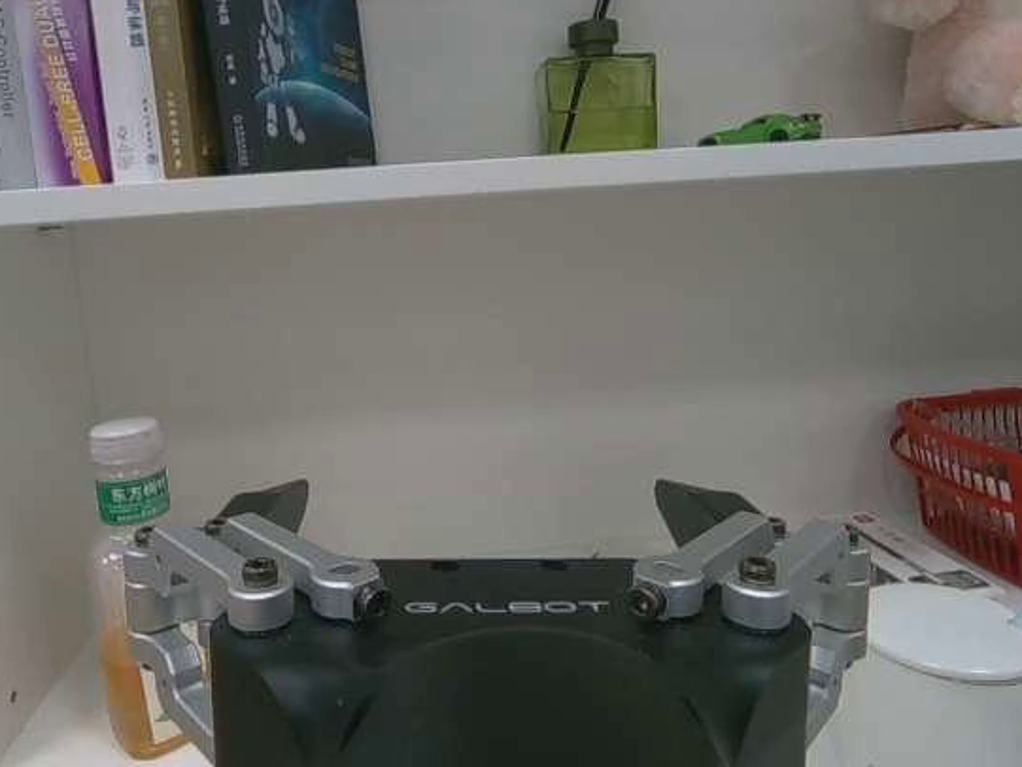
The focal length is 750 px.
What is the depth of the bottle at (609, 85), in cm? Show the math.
True span ≈ 9.3 cm
Edge pixels: (539, 85), (654, 85)
Span in pixels = 654 − 539 = 115 px
Depth = focal length × true span / span in pixels = 750 × 9.3 / 115 = 60.7 cm
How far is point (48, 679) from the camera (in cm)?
52.5
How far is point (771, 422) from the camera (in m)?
0.694
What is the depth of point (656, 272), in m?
0.665
